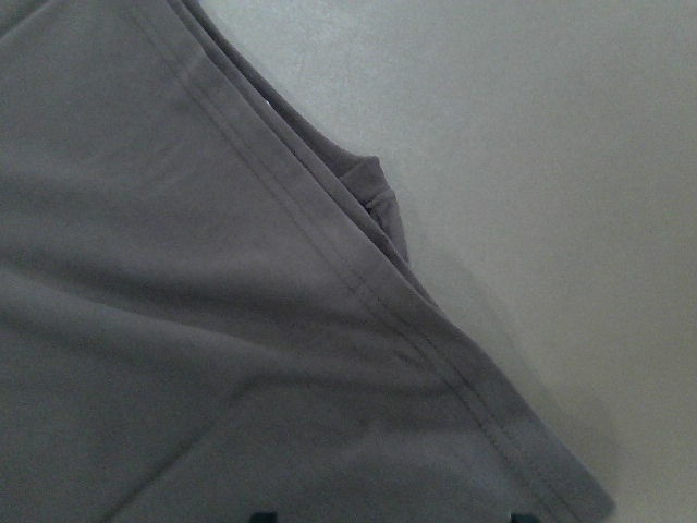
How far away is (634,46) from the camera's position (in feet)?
0.775

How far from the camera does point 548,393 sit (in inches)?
8.25

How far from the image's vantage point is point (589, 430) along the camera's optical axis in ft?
0.671

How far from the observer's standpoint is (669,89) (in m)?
0.230

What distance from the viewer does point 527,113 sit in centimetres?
23.7

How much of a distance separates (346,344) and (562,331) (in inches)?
3.65

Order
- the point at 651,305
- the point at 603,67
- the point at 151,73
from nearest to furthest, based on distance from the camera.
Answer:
the point at 651,305 → the point at 603,67 → the point at 151,73

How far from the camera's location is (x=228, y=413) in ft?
0.739

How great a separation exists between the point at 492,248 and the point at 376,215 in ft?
0.181

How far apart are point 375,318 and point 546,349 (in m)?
0.074

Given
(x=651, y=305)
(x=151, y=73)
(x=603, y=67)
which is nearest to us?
(x=651, y=305)

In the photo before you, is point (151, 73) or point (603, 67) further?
point (151, 73)

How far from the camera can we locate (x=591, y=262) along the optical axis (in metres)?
0.219

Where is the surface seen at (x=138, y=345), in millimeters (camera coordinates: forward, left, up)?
(236, 99, -40)

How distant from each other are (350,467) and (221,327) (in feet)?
0.279

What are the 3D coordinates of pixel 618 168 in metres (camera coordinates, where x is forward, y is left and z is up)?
(0.225, -0.120, 0.041)

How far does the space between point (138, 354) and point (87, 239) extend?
2.58 inches

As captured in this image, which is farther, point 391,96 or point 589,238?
point 391,96

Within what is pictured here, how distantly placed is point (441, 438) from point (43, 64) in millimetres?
288

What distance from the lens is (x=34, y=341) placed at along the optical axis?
0.244m

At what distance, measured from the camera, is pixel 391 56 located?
253mm

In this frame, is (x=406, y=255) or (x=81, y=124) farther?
(x=81, y=124)

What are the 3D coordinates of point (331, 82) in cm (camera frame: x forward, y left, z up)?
(25.4, 0.9, 9.0)
